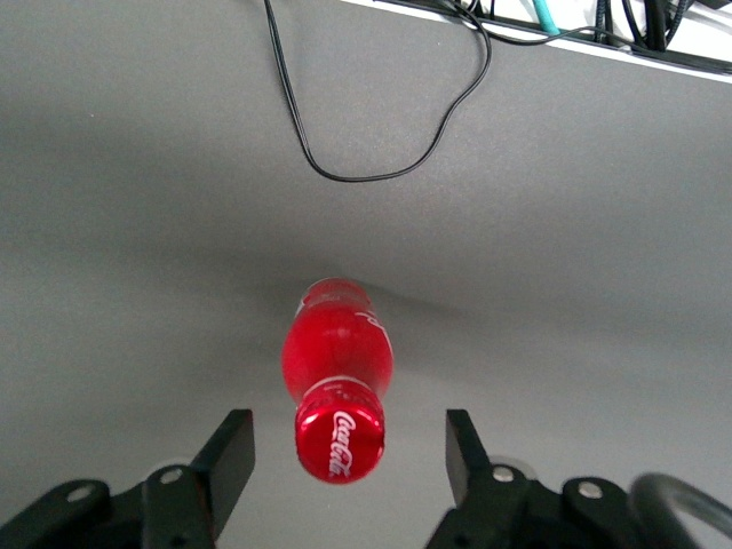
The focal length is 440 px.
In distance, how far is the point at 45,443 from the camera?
29.7 cm

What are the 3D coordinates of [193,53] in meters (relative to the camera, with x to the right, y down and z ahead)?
(-0.112, -0.140, 0.276)

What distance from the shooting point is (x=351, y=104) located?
0.290 metres

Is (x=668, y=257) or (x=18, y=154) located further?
(x=668, y=257)

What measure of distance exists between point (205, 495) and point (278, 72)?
0.840 ft

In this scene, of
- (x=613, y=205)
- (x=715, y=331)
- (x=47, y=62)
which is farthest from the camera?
(x=715, y=331)

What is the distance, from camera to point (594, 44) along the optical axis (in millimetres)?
304

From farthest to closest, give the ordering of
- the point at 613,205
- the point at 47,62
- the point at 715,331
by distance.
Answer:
the point at 715,331 → the point at 613,205 → the point at 47,62

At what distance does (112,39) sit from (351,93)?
0.151 m

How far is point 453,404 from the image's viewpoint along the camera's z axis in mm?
325

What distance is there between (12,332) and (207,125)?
0.612ft

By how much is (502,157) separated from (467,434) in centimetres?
23.0

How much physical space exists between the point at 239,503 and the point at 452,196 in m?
0.267

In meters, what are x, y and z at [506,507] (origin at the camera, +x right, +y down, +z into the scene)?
(0.027, 0.047, 0.088)

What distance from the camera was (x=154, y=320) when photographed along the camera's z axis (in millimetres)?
294

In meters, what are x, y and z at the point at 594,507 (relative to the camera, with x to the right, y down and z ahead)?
(0.046, 0.047, 0.089)

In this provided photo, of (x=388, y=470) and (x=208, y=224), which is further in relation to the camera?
(x=388, y=470)

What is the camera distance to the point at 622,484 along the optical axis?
35.0 cm

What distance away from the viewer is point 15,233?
0.278 meters

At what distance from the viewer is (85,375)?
0.964 feet

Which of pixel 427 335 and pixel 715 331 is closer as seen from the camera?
pixel 427 335

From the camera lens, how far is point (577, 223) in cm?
31.8

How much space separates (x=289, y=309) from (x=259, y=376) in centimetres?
5.2
